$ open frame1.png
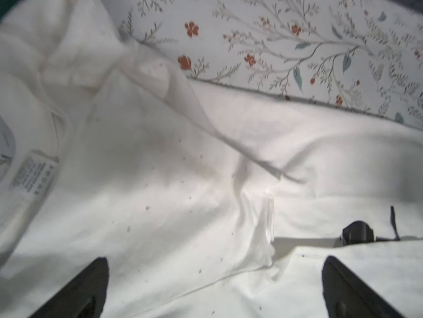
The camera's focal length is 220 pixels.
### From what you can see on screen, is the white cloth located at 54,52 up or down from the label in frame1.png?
up

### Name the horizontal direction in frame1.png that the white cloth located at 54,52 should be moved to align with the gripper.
right

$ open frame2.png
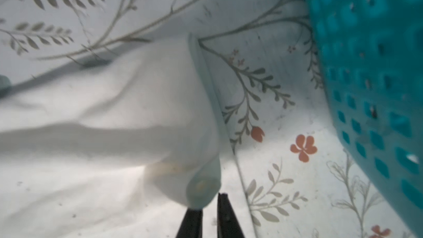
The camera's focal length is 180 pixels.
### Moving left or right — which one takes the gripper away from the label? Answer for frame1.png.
right

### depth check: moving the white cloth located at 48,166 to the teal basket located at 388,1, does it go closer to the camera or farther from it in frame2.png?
closer

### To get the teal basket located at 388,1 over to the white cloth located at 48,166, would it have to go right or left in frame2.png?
left

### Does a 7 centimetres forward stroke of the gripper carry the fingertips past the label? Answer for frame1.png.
no

